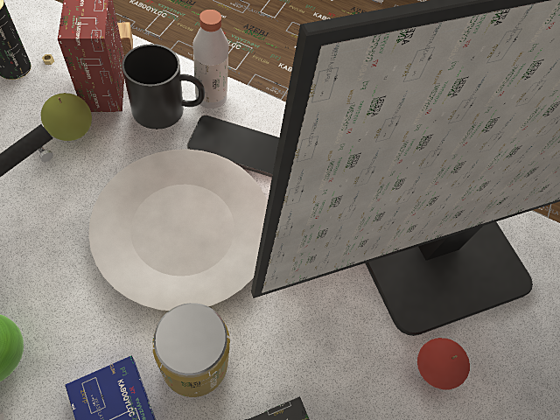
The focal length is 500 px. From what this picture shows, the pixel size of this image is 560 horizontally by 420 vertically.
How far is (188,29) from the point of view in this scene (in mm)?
2219

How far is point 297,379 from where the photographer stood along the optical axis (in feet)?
2.08

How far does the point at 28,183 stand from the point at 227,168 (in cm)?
28.9

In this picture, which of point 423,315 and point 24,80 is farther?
point 24,80

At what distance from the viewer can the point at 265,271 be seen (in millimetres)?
493

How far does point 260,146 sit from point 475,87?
1.595ft

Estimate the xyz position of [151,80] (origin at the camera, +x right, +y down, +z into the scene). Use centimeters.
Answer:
(-20.7, -20.9, 81.0)

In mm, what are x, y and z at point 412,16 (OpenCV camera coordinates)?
(65, -95, 250)

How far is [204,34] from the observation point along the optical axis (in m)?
0.71

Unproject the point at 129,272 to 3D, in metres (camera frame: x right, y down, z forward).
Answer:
(-0.199, 0.083, 0.664)

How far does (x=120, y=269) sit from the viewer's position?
66.2cm

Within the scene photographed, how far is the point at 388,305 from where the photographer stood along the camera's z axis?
0.69 meters

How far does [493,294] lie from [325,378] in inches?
10.57

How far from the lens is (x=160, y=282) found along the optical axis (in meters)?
0.67

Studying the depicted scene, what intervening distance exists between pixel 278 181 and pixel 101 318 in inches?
16.01

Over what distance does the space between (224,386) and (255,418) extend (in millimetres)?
66

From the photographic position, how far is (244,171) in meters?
0.75

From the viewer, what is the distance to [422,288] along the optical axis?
703 millimetres

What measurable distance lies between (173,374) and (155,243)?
8.98 inches
